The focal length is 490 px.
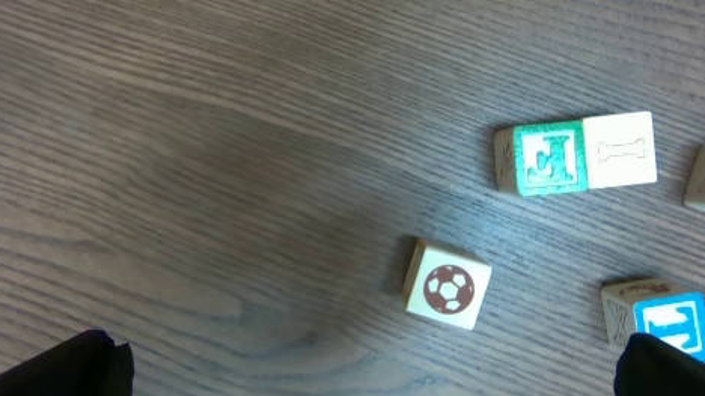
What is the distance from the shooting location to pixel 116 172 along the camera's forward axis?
24.3 centimetres

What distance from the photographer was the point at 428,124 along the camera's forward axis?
23.9 centimetres

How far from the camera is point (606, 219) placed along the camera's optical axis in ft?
0.785

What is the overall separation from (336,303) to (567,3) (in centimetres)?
18.6

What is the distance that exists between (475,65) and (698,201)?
12.2 centimetres

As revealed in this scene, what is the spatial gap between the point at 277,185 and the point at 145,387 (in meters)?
0.122

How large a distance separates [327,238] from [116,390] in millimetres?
148

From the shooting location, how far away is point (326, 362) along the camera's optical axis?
24.5cm

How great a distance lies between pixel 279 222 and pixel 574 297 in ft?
0.494

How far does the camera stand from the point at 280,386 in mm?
245

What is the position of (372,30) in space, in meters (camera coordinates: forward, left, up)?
(0.238, -0.010, 0.082)

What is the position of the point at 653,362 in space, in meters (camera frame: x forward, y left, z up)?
(0.079, -0.049, -0.027)

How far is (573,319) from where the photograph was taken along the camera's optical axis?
0.242 m

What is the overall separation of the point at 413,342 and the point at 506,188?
8.8 centimetres

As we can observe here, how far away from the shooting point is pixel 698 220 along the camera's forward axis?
239 millimetres

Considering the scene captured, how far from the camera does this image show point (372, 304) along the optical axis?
24.3 centimetres

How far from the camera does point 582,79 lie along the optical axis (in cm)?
23.7

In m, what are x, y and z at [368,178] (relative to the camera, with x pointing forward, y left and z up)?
(0.241, -0.008, 0.010)
